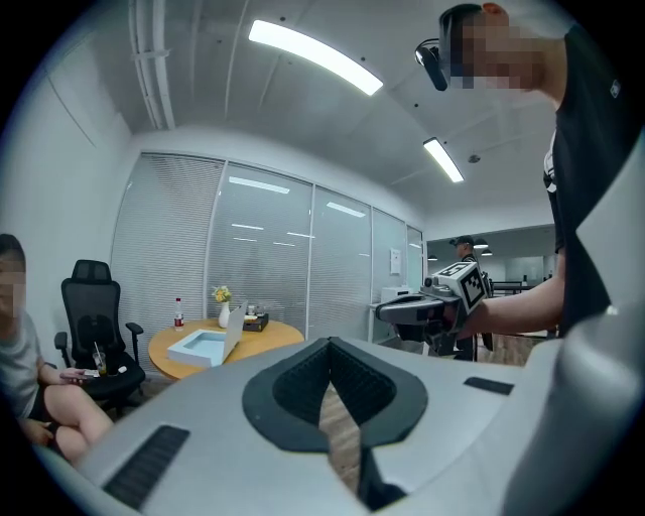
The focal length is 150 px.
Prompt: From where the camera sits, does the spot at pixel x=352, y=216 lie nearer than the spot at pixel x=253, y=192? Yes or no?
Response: No

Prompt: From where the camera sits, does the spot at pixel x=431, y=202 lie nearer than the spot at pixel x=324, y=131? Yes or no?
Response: No

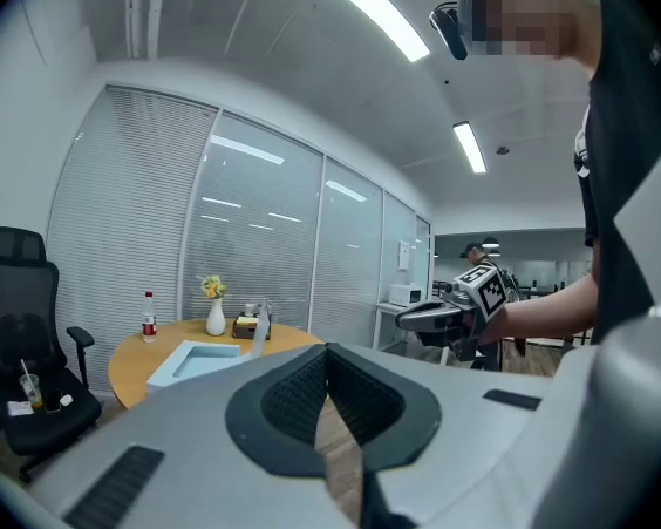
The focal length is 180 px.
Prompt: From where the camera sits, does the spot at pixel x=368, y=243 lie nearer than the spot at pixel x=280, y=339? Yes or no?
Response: No

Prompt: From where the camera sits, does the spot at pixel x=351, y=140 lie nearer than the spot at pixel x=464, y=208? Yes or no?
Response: Yes

